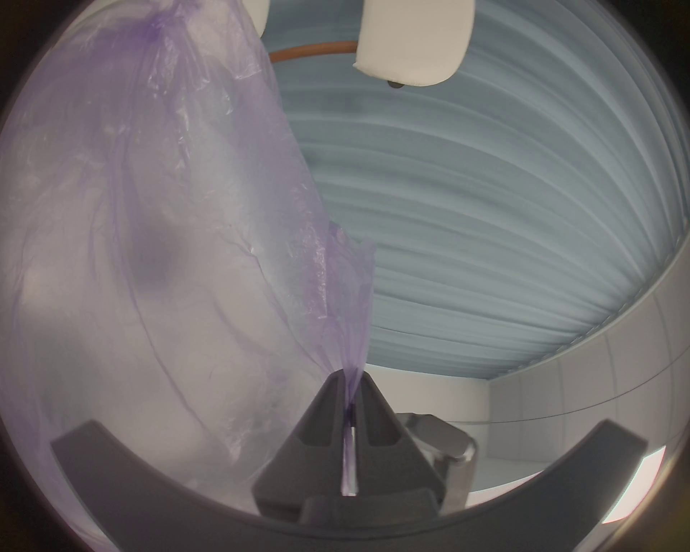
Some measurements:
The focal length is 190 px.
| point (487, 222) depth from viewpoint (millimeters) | 568 |
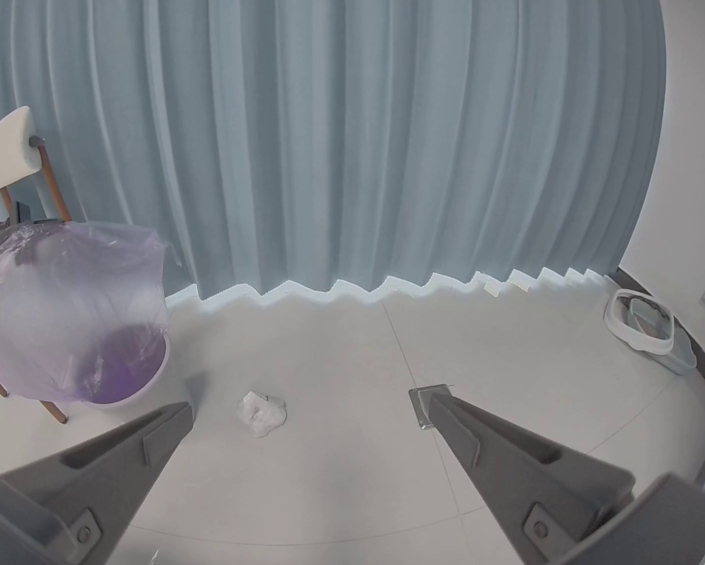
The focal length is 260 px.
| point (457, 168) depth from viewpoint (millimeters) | 753 |
